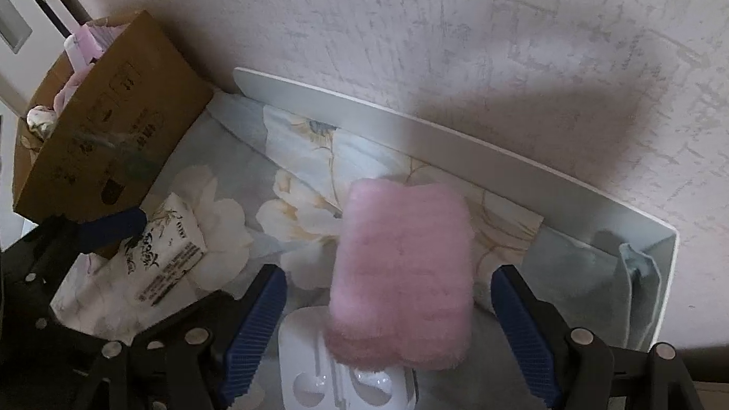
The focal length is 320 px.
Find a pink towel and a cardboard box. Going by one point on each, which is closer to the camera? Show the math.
Pink towel: at (401, 292), depth: about 11.0 cm
Cardboard box: at (121, 126), depth: about 16.6 cm
Depths: 11.0 < 16.6
Closer: pink towel
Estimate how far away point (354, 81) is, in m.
0.136
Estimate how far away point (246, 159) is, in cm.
18.9
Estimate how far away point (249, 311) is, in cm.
8.1
